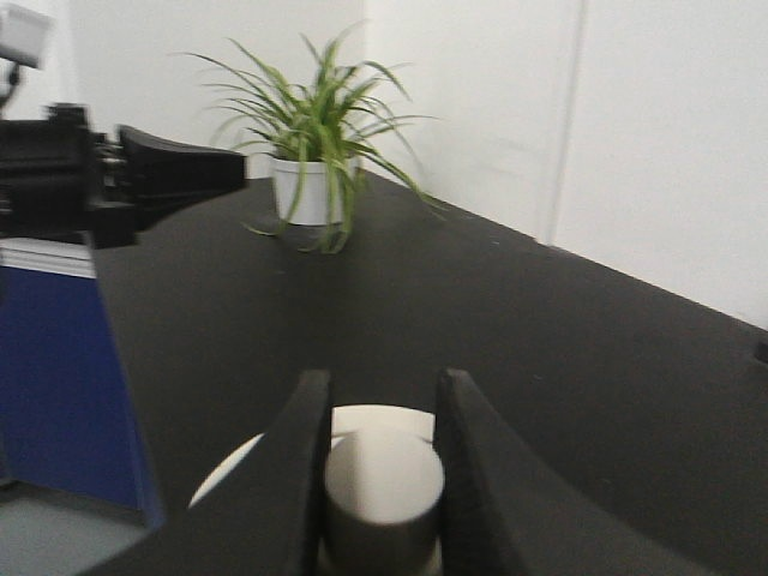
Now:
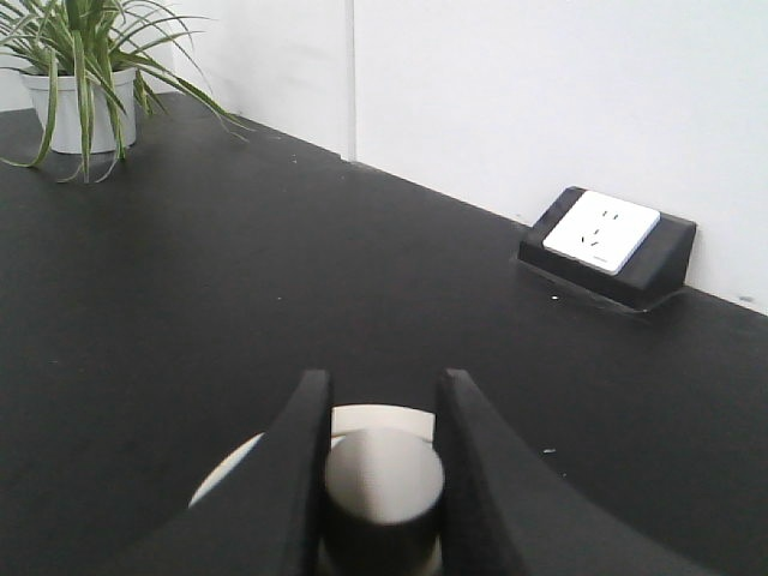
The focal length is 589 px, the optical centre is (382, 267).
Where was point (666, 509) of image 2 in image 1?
out of view
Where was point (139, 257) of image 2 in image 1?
[400, 327]
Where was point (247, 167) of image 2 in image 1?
[457, 246]
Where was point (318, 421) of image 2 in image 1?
on the gripper
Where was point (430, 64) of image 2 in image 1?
[649, 166]
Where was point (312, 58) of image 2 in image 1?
[516, 151]
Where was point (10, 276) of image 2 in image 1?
[305, 335]
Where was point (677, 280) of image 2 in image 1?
out of view
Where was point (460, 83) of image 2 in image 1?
[682, 186]
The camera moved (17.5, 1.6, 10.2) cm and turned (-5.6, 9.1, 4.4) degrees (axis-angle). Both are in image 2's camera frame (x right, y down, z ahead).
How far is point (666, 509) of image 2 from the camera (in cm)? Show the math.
Match in image 1: out of view, so can't triangulate
Depth ≈ 36.5 cm
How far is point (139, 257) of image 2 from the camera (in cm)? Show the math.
Match in image 1: (400, 327)
Lens distortion: small
Corrected for the turn = (400, 327) rotated by (5.6, -9.1, -4.4) degrees = (309, 271)
Disparity in x = 309 − 139 = 170 px
Pixels from centre = 309 − 382 = -73 px
Depth = (focal length × move right − pixels from centre × move ahead) ÷ disparity = (589 × 17.5 − (-73) × 10.2) ÷ 170 = (10307.5 − (-744.6)) ÷ 170 = 11052.1 ÷ 170 = 65.0 cm
